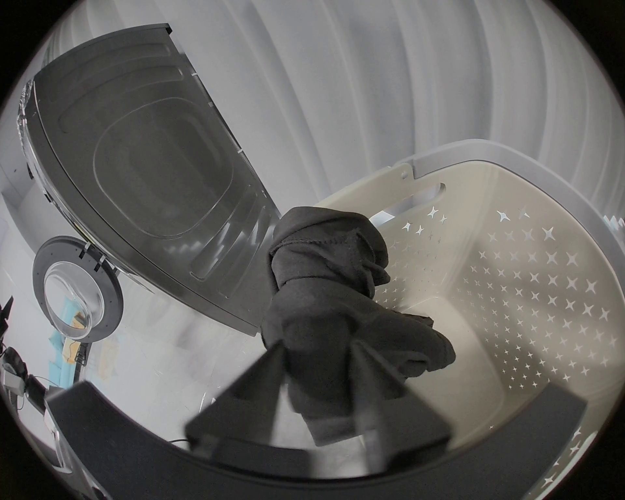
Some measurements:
Query: Compared with the point at (428,273), is the point at (317,229) farther from the camera? Reply YES or NO.
Result: NO.
Query: For the log: distance between the point at (317,229) and the point at (428,273) (mm)? Answer in a sentence.
Result: My estimate is 282 mm.
Query: Which is more close to camera, the point at (291,235) or the point at (423,228)? Answer in a sentence.
Result: The point at (291,235) is nearer.
Query: Is the distance from the camera to the point at (252,325) greater than the distance to the point at (394,230)? Reply YES or NO.
Result: YES.
Query: how far away is the point at (381,190) from the camera in this shot
(Unit: mm) Answer in a sentence.
Result: The depth is 143 mm.
Query: The point at (291,235) to the point at (394,230), how far (mm)? Tell me briefly.
Result: 138 mm or so.
